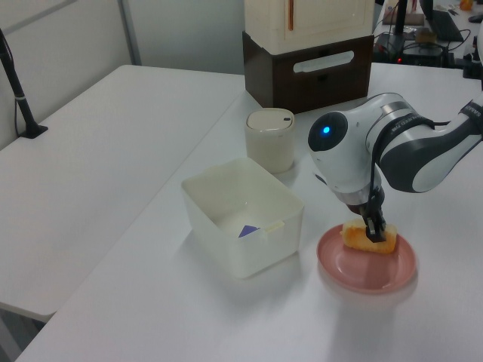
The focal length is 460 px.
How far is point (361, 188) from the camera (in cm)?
78.1
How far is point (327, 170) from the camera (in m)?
0.74
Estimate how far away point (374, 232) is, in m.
0.88
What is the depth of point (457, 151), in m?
0.66
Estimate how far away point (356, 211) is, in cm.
86.2
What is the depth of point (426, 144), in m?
0.66
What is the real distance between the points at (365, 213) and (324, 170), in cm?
16.9
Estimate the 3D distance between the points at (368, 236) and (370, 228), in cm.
1.6
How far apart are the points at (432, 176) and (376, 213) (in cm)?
24.4
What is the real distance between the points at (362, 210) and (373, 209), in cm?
2.1
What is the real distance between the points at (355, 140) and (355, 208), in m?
0.18
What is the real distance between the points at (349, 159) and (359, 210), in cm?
16.9
